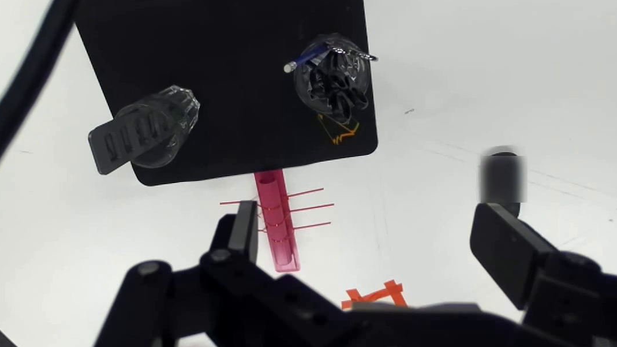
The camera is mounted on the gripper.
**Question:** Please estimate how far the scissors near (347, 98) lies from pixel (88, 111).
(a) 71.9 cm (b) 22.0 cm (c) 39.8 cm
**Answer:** (c) 39.8 cm

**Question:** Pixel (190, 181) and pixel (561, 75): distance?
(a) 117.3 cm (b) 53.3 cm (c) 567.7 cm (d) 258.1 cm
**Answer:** (b) 53.3 cm

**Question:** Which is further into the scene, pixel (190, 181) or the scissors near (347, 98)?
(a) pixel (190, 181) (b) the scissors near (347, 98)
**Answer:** (a) pixel (190, 181)

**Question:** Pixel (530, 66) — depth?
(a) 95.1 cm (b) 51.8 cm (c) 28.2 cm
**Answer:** (b) 51.8 cm

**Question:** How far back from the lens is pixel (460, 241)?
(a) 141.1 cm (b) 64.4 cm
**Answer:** (b) 64.4 cm

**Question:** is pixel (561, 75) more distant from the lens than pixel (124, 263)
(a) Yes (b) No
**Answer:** (b) No

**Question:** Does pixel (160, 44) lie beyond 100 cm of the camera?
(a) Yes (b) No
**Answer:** (b) No

